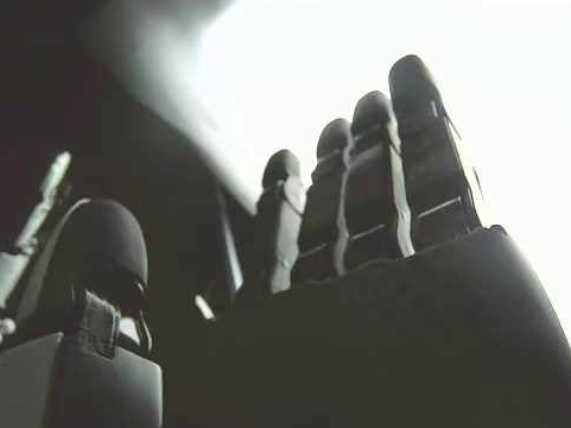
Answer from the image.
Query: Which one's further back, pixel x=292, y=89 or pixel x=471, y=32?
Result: Probably pixel x=292, y=89.
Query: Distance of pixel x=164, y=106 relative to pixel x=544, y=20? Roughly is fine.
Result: ~0.54 meters
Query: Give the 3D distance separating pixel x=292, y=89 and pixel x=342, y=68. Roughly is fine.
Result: 0.08 meters
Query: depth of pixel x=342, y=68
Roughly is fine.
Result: It's 0.47 meters away.
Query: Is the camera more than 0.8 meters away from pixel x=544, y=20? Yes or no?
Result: no
